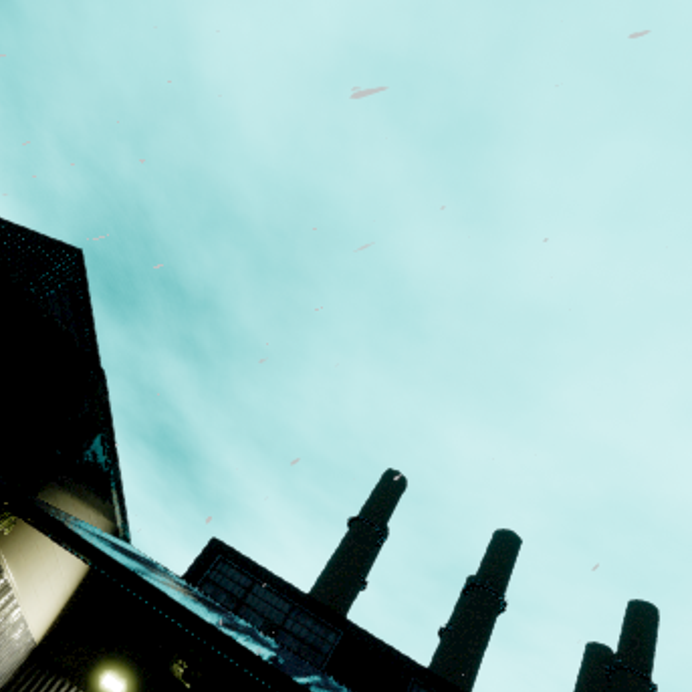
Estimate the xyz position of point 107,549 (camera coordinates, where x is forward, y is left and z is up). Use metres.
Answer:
(9.26, 3.50, -2.99)

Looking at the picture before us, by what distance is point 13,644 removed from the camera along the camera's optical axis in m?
12.0

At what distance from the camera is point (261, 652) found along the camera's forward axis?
8.63 m

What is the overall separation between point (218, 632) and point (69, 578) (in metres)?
6.70

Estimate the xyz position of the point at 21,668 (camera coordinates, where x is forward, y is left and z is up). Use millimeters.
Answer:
(12550, 6519, -6467)

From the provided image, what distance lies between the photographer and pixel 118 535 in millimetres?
14097

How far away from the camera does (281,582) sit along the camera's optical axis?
58.7 feet

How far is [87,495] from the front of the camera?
39.8 feet

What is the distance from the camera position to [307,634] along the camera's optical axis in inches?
675

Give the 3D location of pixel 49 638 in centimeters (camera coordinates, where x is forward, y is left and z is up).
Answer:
(1303, 617, -607)

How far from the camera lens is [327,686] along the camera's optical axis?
10241 mm

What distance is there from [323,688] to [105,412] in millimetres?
5745

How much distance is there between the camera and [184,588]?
38.9ft

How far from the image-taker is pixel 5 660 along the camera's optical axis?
39.2 ft
